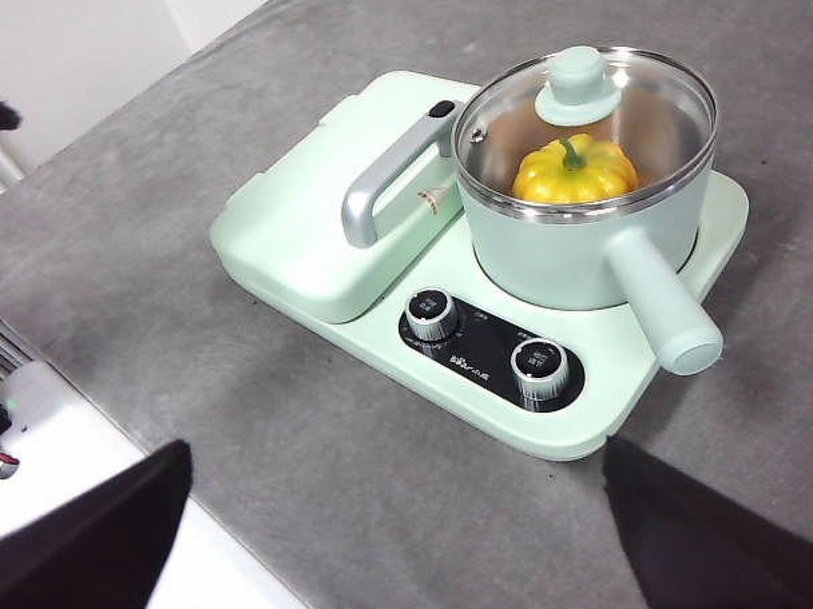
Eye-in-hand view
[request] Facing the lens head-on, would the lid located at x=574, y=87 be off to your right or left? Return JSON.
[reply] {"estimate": "left"}
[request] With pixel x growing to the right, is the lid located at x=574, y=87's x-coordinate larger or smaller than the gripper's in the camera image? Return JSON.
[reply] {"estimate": "larger"}
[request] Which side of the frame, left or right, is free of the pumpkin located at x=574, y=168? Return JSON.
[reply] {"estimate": "left"}
